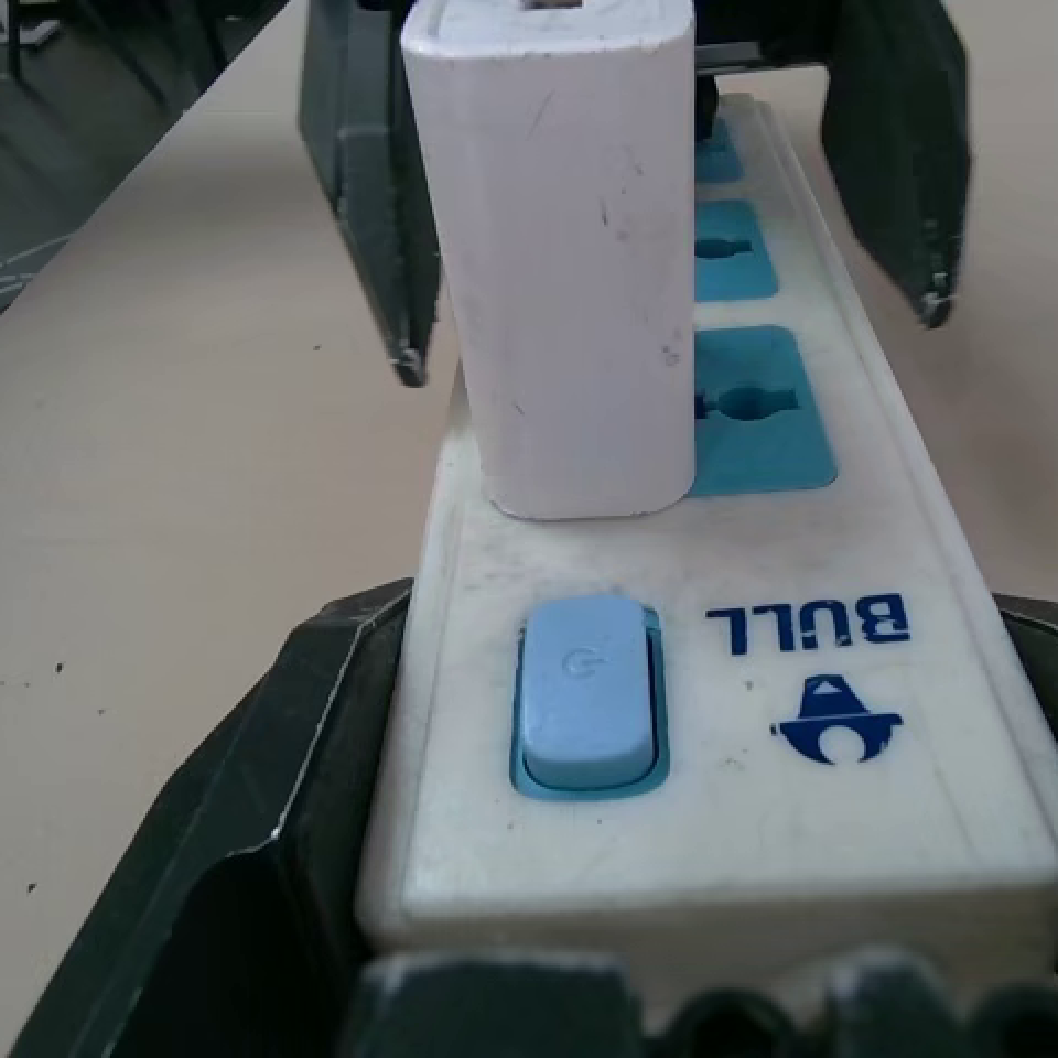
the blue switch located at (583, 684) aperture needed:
11 millimetres
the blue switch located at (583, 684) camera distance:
73 millimetres
